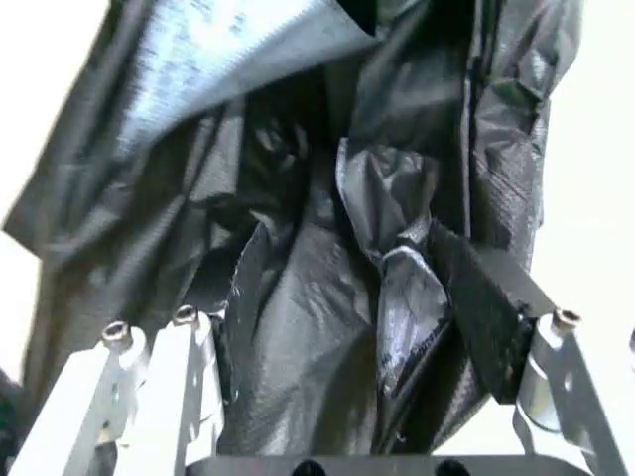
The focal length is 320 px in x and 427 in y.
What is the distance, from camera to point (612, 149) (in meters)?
0.208

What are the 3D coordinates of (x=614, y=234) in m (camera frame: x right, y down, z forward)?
(0.205, -0.002, 0.214)

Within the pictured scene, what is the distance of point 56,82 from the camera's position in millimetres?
275

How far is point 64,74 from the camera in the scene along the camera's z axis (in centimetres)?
27.3

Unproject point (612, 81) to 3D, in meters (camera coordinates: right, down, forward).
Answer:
(0.193, -0.075, 0.204)

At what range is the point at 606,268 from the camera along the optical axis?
21.7 cm

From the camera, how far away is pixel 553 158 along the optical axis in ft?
0.716

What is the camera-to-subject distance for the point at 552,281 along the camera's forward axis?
0.224m

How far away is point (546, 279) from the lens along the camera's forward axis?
0.225 m

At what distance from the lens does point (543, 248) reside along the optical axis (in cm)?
22.4

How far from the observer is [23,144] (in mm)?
288

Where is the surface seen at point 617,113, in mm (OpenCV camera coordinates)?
(198, -61, 205)
